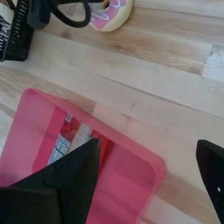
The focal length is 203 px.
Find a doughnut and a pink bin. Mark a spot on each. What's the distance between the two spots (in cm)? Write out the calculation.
Doughnut: pixel (111, 14), depth: about 31.2 cm
Pink bin: pixel (115, 185), depth: about 31.6 cm
Gap across the image: about 26.5 cm
Depth gap = 31.6 - 31.2 = 0.4 cm
Distance = sqrt(gap across the image^2 + depth gap^2) = sqrt(26.5^2 + 0.4^2) = 26.5 cm
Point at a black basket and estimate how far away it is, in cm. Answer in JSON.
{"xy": [0, 28], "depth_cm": 41.2}
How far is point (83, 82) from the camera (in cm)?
35.8
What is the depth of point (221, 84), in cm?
25.8
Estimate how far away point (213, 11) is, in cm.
26.7
